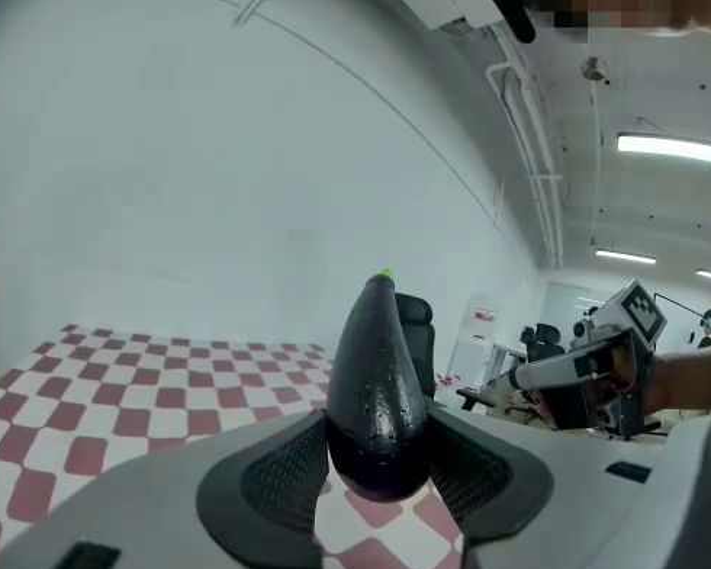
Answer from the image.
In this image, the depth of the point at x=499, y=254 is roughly 235.1 cm.
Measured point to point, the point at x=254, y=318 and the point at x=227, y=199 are 46.4 cm apart.
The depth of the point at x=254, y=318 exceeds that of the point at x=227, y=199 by 11.5 cm.
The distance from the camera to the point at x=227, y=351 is 69.7 cm.
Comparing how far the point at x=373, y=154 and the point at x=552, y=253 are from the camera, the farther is the point at x=552, y=253.
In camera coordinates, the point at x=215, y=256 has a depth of 73.5 cm.
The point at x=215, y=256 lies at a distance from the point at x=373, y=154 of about 91.1 cm.
